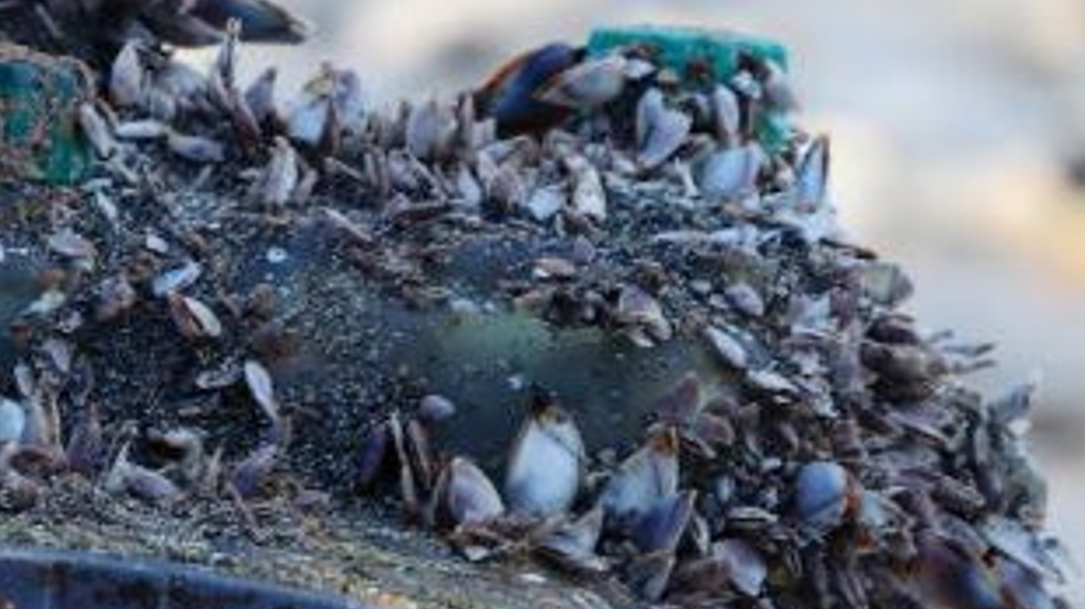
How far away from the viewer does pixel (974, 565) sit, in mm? I'd say 554 mm.
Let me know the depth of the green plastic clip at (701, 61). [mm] That's 587 mm.
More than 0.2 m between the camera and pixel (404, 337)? yes
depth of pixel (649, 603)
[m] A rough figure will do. Approximately 0.55 m.
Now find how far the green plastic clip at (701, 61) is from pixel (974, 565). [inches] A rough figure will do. About 3 in apart.
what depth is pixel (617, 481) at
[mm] About 549 mm from the camera.
